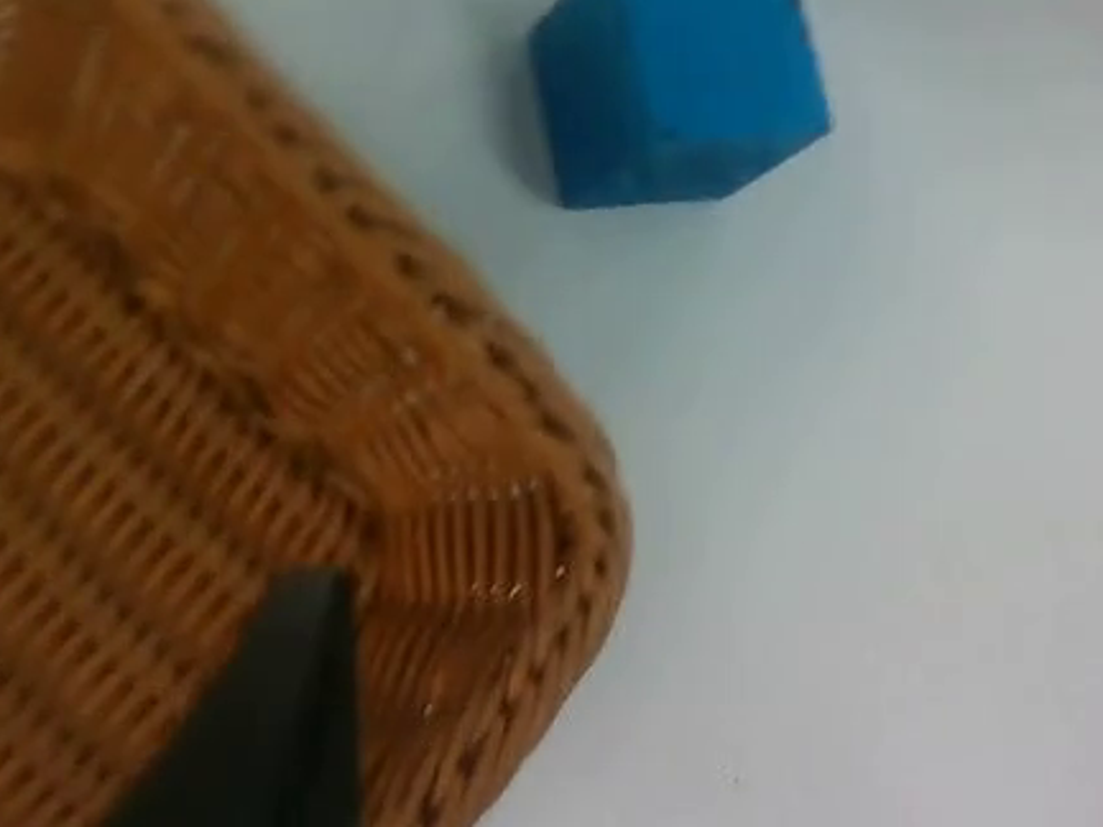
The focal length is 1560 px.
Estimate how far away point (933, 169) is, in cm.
42.8
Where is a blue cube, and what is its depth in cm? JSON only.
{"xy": [677, 72], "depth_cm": 35.3}
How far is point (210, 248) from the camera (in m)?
0.322
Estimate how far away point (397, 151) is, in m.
0.380
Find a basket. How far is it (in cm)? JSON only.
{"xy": [1, 335], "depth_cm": 32.6}
